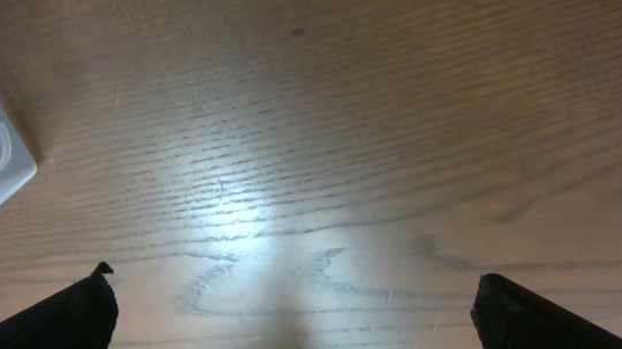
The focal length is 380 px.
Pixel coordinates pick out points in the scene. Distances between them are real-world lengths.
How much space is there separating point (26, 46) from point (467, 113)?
244mm

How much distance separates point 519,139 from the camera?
221 millimetres

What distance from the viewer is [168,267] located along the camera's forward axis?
0.26 m

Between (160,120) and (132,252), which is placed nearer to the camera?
(160,120)

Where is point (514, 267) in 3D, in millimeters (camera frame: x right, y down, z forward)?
(137, 62, 261)

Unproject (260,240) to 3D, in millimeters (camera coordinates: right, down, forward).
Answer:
(-34, 44, 248)

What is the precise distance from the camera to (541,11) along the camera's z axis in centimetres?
19.2

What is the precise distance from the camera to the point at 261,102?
0.21 meters

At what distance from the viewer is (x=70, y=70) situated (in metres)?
0.20

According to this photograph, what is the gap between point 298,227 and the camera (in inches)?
9.62

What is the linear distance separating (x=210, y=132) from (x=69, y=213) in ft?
0.37

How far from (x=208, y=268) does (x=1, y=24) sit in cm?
18.5

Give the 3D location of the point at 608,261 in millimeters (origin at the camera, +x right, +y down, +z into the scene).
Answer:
(197, 58, 260)

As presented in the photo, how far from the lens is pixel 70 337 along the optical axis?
7.7 cm

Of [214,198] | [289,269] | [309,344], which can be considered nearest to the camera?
[214,198]

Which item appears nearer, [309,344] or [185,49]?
[185,49]

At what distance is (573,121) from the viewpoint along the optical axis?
0.22 m

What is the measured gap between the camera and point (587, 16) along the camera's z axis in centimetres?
19.3

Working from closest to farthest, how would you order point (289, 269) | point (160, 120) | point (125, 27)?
point (125, 27)
point (160, 120)
point (289, 269)

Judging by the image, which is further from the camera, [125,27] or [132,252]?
[132,252]

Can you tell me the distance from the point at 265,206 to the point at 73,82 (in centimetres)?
13.1

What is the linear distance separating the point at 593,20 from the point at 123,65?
0.24 meters

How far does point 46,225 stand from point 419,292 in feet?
0.85
